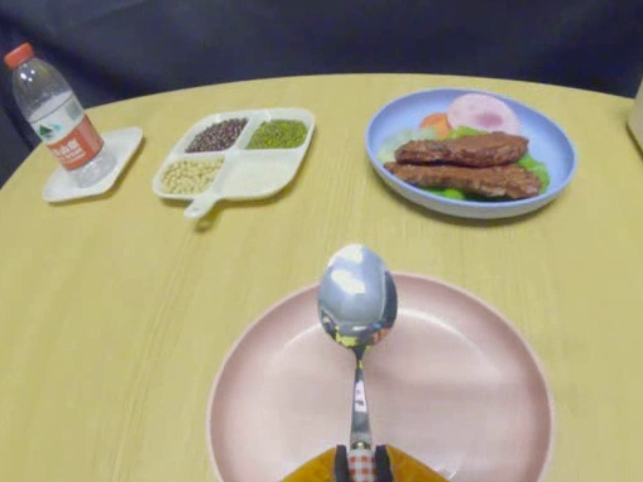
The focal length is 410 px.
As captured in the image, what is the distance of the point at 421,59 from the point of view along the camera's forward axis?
60.1 cm

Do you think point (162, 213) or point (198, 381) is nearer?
point (198, 381)

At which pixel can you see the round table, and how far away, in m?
(61, 356), 0.294 m

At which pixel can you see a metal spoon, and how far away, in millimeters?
[356, 300], 173 millimeters

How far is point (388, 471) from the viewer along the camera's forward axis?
10.8 centimetres

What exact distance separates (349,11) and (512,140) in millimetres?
397

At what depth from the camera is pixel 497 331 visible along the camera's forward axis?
0.232m

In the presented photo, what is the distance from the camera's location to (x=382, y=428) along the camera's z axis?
0.217m

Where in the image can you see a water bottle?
(57, 117)

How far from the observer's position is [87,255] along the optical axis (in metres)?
0.375

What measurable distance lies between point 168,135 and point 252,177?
0.666ft

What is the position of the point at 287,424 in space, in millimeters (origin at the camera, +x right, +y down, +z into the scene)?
(-24, 128, 226)

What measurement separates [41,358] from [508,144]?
1.602 ft

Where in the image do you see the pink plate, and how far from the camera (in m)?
(480, 396), 0.218 m

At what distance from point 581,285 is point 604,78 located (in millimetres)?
553

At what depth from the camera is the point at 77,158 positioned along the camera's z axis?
0.412m

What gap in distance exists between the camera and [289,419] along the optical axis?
0.228 metres

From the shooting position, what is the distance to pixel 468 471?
0.186 meters

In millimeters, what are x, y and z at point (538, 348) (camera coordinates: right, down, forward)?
(148, 83, 241)

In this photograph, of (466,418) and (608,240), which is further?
(608,240)

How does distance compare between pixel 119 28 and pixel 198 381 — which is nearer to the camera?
pixel 198 381
